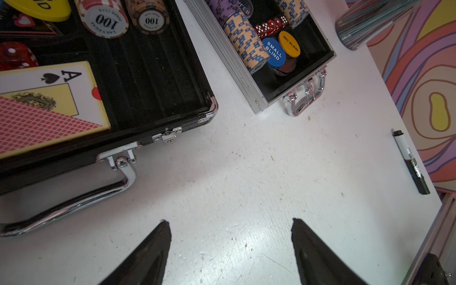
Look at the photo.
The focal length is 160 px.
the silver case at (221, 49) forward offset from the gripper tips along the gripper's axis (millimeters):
195
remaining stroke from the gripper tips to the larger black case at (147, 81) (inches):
5.0
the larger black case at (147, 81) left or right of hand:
left
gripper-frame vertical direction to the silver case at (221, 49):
up
